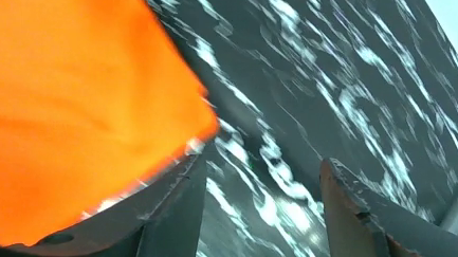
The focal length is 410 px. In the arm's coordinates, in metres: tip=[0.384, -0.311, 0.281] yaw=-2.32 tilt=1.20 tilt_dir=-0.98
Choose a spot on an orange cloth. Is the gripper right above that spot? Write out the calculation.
Orange cloth: at (66, 97)
Where the gripper would land: (117, 206)
Offset right in the picture ≈ -0.056 m
Offset up in the picture ≈ 0.085 m
Picture right, in the arm's axes = (cos(yaw), sin(yaw)) = (cos(-2.32), sin(-2.32)) = (-0.681, -0.732)
Picture up, in the arm's axes = (-sin(yaw), cos(yaw)) = (0.732, -0.681)
Move = offset right × picture right + offset up × picture up = -0.056 × (-0.681, -0.732) + 0.085 × (0.732, -0.681) = (0.100, -0.017) m
Goal = tip + move = (0.384, -0.311) + (0.100, -0.017) = (0.484, -0.328) m
Length of the move = √(0.100² + (-0.017)²) = 0.101 m
Lined up (within 0.02 m)? 0.101 ≥ 0.02, so no
